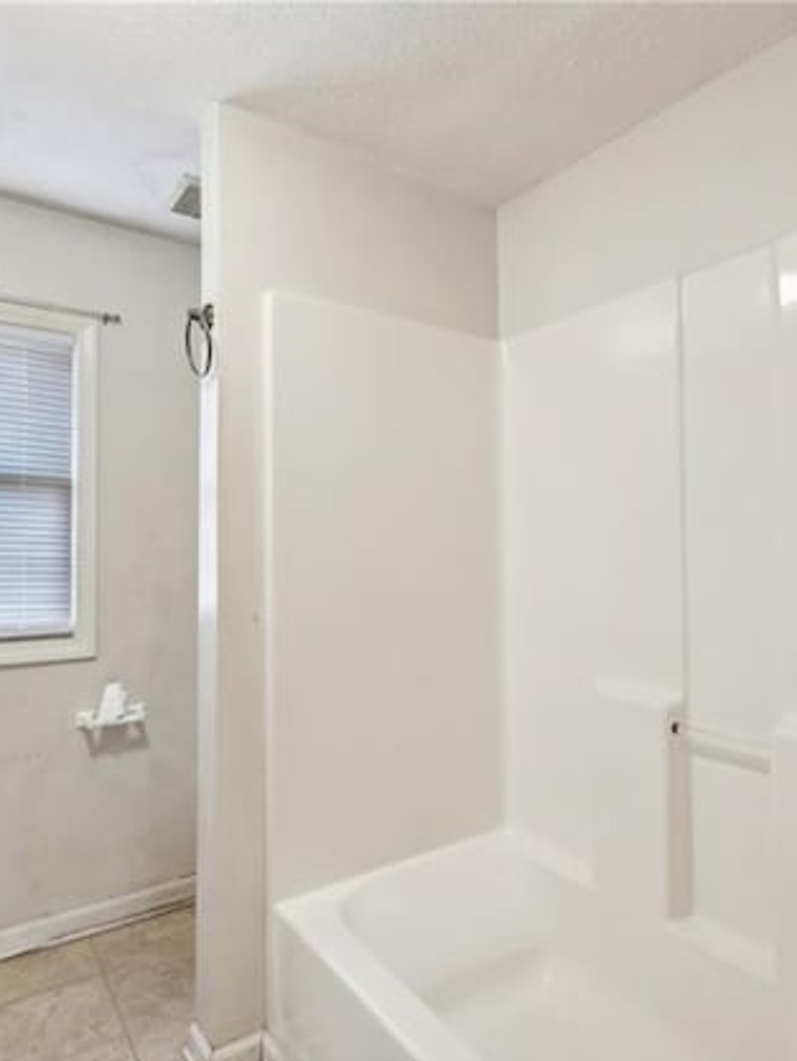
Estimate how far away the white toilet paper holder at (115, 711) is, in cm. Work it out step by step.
Edges: (75, 713), (146, 713)
Real size ≈ 24.8 cm
Size in the image = 146 - 75 = 71 px
Focal length ≈ 680 px
Distance = focal length × real size / size in the image = 680 × 24.8 / 71 = 237.5 cm
